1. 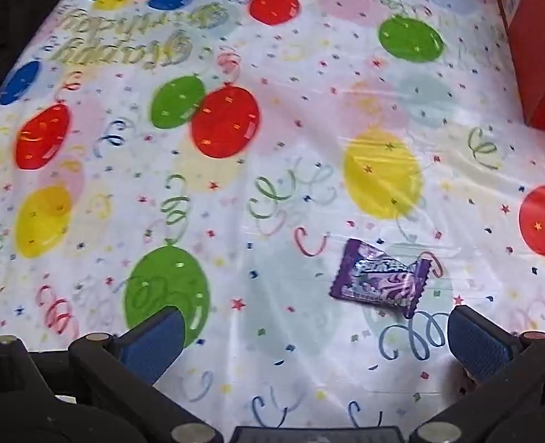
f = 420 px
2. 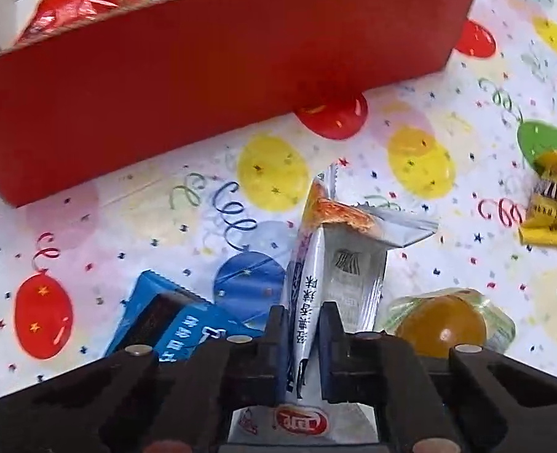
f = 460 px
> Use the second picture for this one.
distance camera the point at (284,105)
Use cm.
24.6 cm.
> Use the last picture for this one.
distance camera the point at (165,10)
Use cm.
15.1 cm.
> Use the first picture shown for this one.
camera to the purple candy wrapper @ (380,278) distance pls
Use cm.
18.6 cm.
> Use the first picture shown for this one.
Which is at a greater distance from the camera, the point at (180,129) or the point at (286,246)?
The point at (180,129).
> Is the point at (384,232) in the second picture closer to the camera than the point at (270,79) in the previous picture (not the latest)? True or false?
True.
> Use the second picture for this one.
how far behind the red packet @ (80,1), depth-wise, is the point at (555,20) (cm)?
10.0 cm.
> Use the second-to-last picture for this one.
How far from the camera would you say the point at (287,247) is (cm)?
19.8 cm.
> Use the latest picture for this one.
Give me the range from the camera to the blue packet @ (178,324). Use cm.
17.7 cm.
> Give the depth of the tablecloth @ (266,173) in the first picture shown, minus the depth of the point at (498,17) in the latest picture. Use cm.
-8.5 cm.
